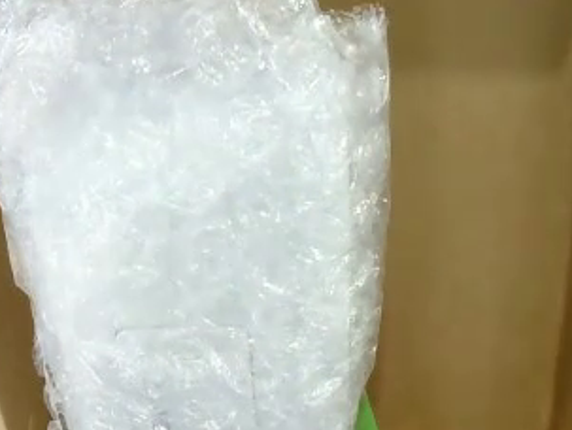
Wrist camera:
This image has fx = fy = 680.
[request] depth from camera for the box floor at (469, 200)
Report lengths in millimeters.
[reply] 231 mm
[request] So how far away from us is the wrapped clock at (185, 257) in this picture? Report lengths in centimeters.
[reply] 9.3 cm
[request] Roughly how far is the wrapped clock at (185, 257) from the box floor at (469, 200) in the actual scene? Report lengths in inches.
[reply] 6.3 in
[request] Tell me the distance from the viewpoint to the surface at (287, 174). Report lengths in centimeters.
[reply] 8.9 cm
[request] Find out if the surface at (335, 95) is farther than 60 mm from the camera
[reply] yes
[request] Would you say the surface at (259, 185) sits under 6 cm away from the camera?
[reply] no
